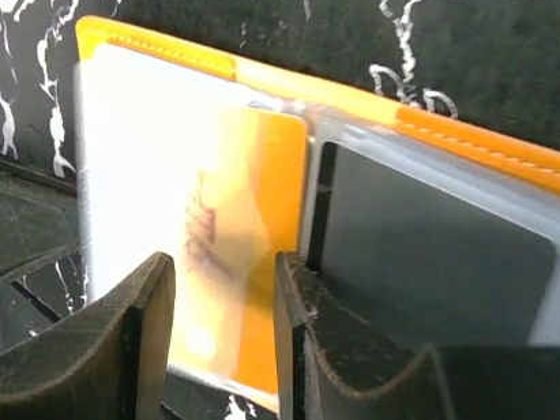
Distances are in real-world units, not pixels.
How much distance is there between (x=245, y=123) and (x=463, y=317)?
0.213 ft

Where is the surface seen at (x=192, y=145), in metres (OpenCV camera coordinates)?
(-0.023, -0.017, 0.151)

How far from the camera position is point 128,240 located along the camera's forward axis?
0.574 feet

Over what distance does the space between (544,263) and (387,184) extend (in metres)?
0.033

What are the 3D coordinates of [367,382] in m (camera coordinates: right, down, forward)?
(0.010, 0.020, 0.069)

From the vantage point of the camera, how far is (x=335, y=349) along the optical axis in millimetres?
84

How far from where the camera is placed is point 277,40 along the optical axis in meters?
0.140

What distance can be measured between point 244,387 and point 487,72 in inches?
4.40

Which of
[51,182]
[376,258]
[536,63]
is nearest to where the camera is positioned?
[536,63]

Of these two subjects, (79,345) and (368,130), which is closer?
(79,345)

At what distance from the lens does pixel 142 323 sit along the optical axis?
0.109 m

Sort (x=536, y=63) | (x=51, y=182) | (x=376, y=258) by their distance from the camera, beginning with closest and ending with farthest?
(x=536, y=63) → (x=376, y=258) → (x=51, y=182)

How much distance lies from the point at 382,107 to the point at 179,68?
0.053 m

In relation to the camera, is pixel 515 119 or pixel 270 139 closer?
pixel 515 119

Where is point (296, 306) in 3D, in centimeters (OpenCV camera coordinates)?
(0.3, 1.7, 10.7)

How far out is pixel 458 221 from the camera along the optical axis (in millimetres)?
114

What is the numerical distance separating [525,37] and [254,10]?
2.46 inches

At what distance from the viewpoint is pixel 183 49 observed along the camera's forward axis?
0.149 meters

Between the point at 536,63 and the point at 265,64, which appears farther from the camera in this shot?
the point at 265,64

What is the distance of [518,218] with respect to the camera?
107mm

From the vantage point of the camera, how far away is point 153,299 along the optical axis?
120 mm

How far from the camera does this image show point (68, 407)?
0.218 feet
